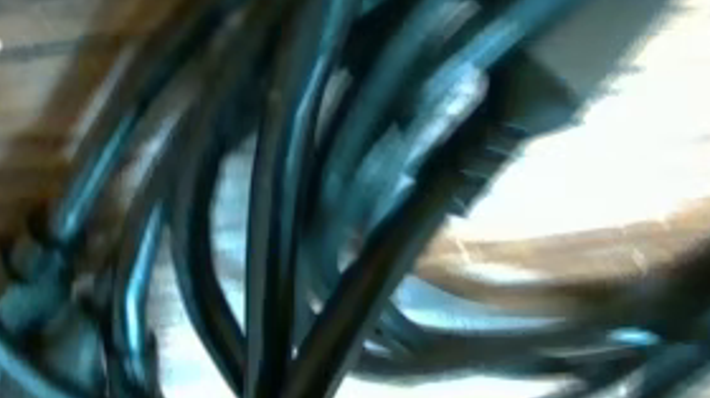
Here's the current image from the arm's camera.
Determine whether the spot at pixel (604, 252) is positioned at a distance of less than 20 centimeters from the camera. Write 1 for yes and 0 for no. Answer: 1
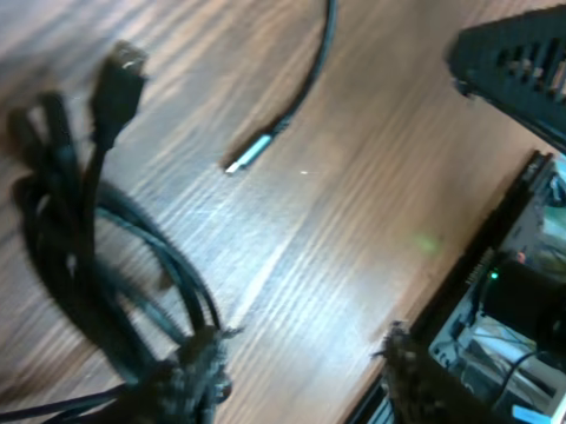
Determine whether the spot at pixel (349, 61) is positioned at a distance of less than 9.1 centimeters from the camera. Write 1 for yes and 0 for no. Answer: 0
